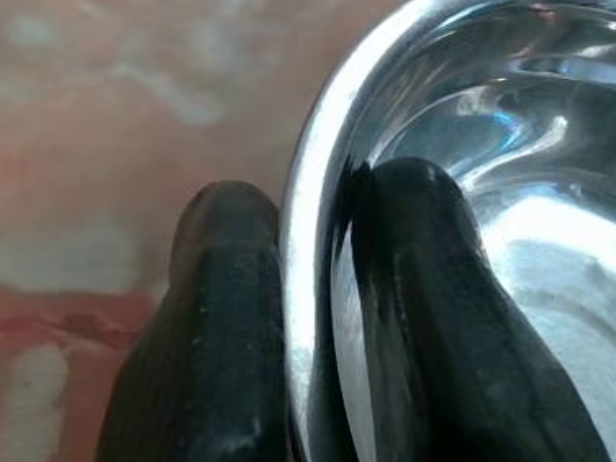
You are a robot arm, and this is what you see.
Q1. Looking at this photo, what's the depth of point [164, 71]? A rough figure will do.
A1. About 17 cm

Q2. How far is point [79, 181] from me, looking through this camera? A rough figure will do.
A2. About 15 cm

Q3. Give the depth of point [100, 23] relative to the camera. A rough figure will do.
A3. About 17 cm

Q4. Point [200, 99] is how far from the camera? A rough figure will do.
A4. About 17 cm

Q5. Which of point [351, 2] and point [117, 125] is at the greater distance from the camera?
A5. Point [351, 2]

